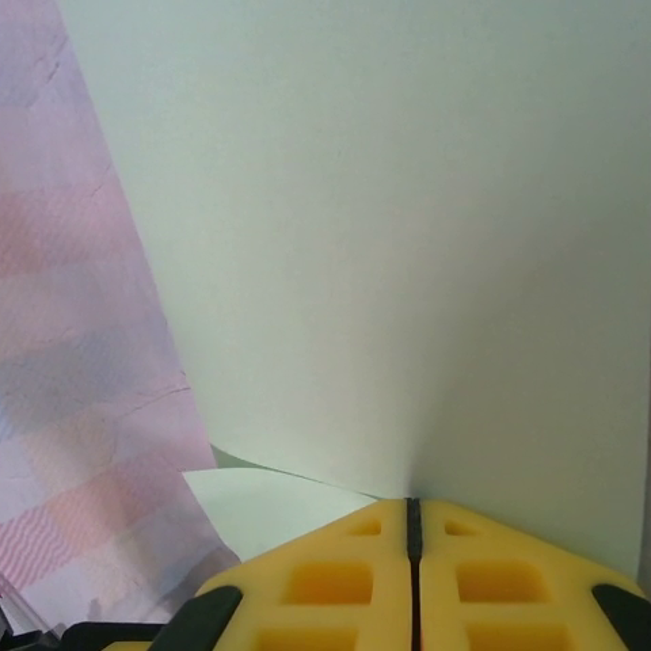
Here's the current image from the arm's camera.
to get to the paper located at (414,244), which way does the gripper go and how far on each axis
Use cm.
0.1 centimeters to the left, 5.0 centimeters up and 0.5 centimeters forward in the hand's frame.
